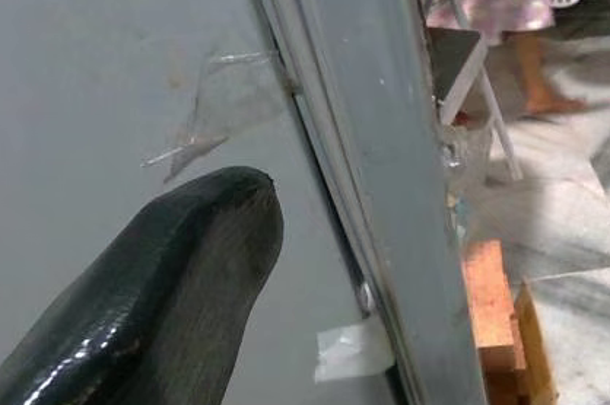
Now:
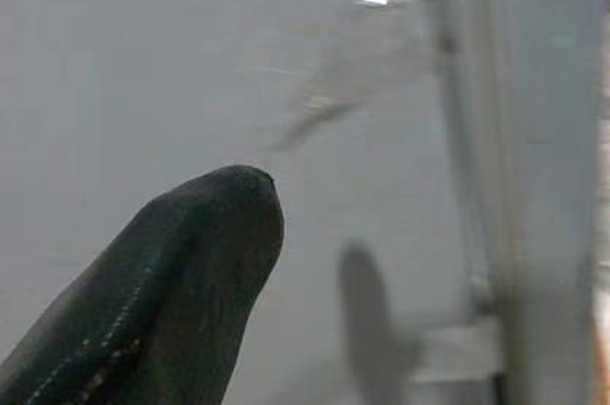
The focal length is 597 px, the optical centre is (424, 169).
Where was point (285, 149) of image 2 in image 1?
hidden
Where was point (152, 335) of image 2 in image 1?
on the gripper
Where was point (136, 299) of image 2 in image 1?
on the gripper
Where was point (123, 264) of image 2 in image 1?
on the gripper
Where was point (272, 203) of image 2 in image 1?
on the gripper
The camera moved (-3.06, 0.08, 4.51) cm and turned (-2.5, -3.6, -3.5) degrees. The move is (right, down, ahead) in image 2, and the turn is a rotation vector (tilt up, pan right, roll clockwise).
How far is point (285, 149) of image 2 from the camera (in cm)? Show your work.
Match in image 1: hidden, so can't triangulate
Estimated depth ≈ 18.3 cm
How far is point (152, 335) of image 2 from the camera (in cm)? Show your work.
Match in image 1: it moves with the camera, so can't triangulate
Estimated depth ≈ 6.3 cm
